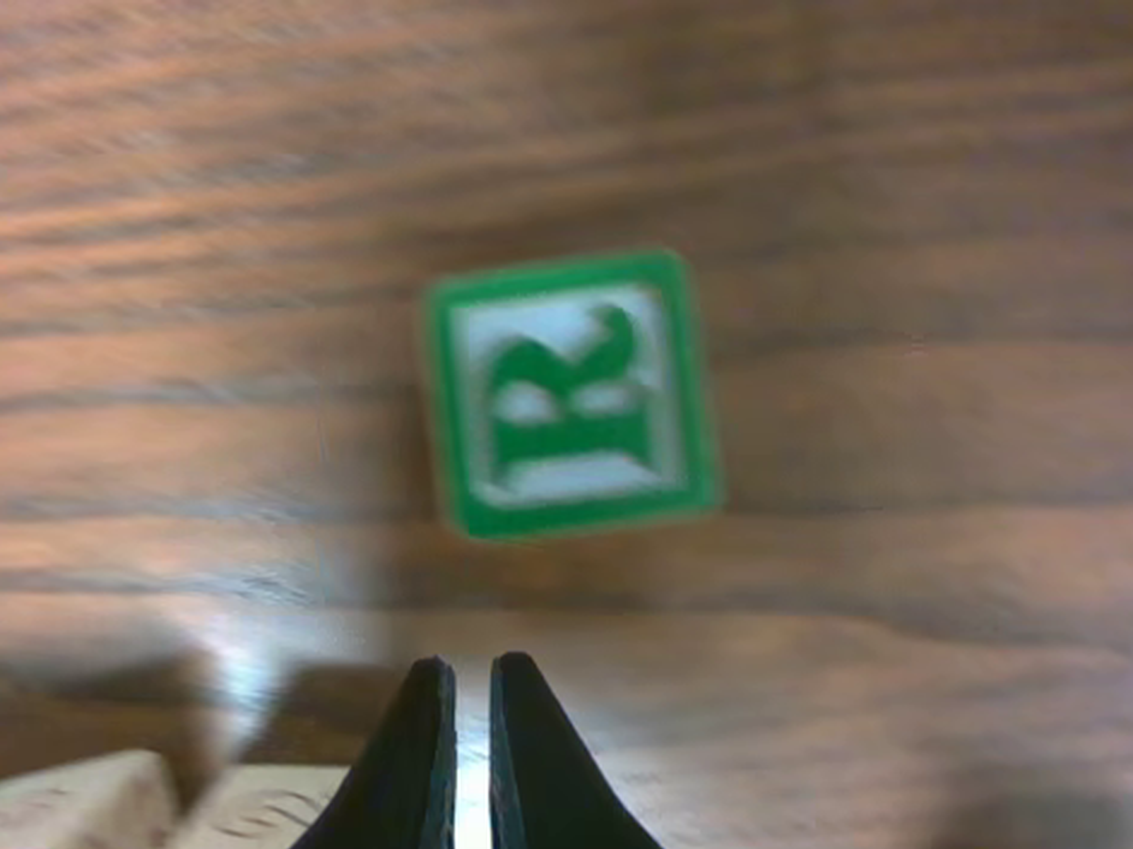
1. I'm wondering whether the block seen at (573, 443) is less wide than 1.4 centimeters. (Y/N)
N
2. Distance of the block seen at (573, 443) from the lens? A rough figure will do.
From the lens, the block seen at (573, 443) is about 3 inches away.
